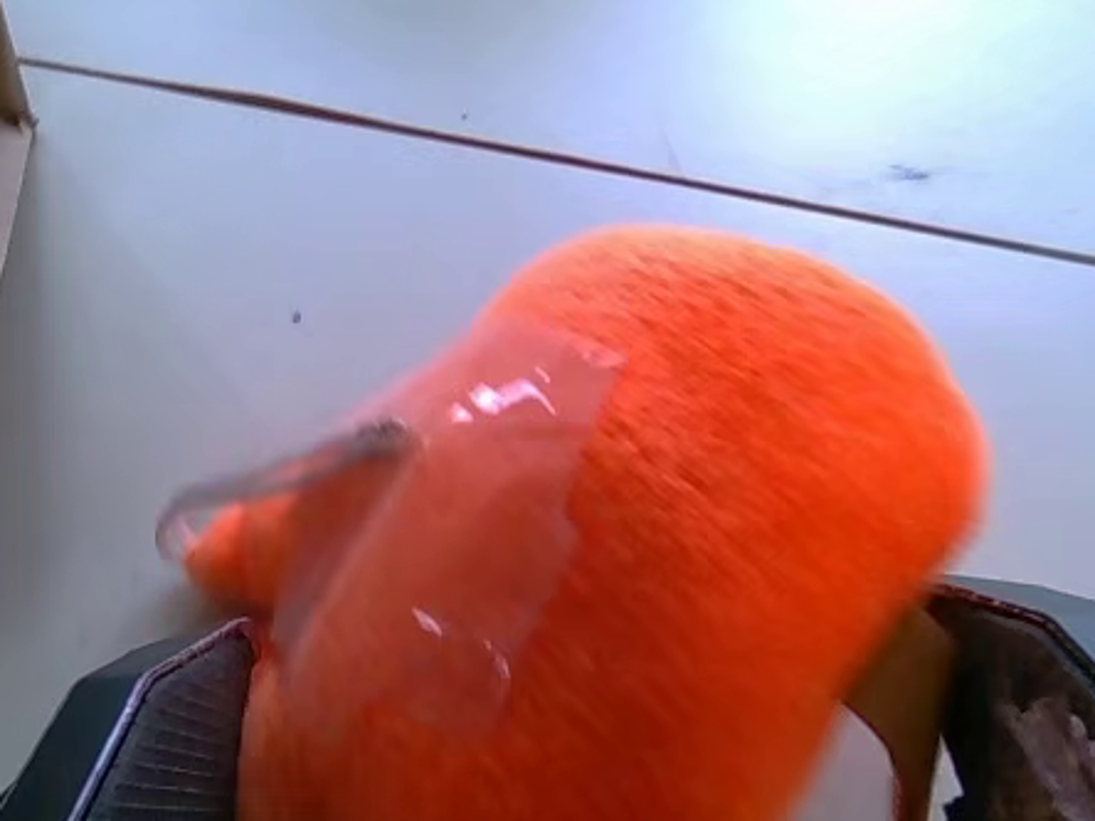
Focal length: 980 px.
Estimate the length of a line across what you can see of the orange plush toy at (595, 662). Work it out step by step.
Physical size ~ 6.5 cm
Edges: (255, 688), (941, 637)
Size in the image = sqrt((941 - 255)**2 + (688 - 637)**2) = 688 px
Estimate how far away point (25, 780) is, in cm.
6.9
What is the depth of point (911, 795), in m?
0.10
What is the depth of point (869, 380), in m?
0.09
